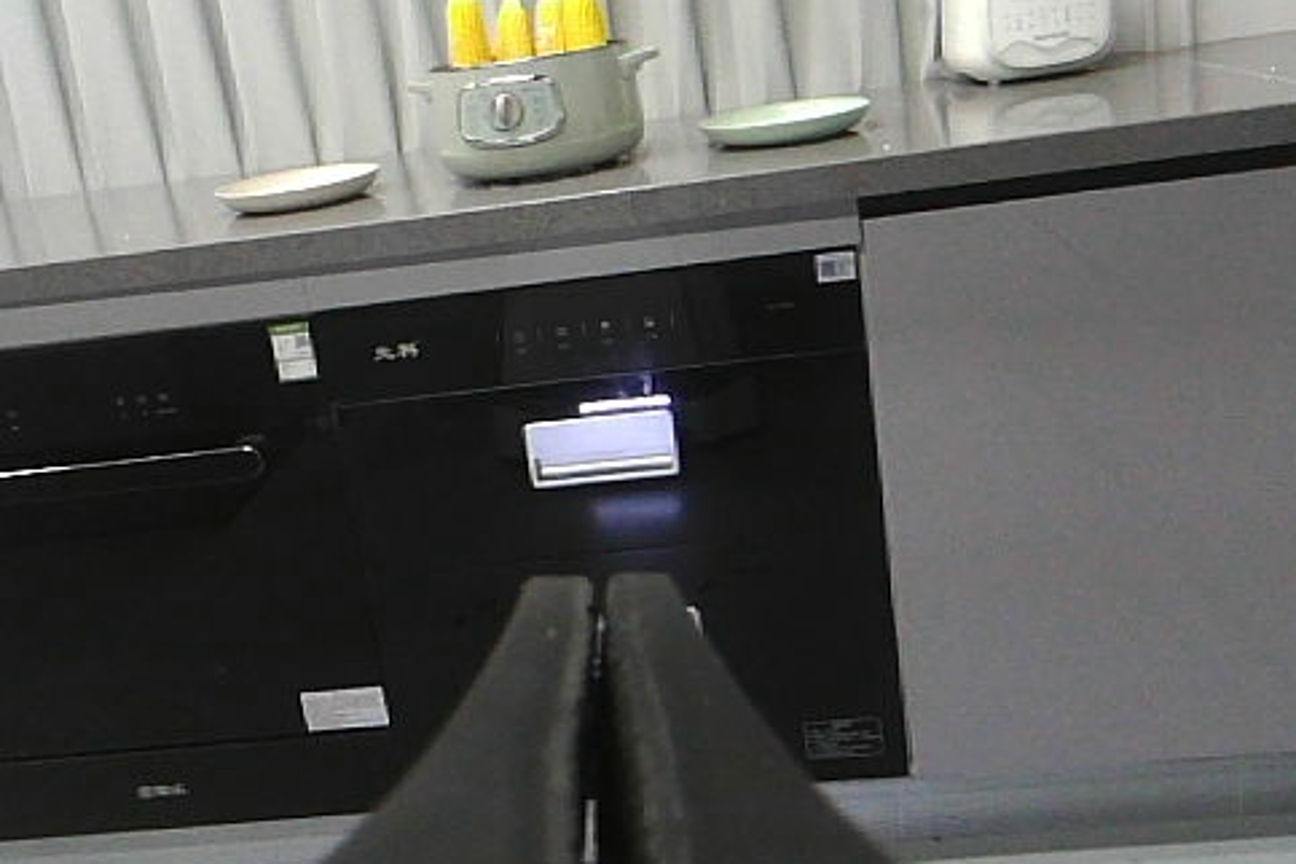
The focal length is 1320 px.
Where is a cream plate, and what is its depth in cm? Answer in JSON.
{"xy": [317, 183], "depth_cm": 155.6}
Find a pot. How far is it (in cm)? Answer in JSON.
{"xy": [556, 114], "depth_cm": 145.9}
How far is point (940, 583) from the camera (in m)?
1.467
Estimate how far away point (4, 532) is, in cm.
153.9
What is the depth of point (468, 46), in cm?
157.3
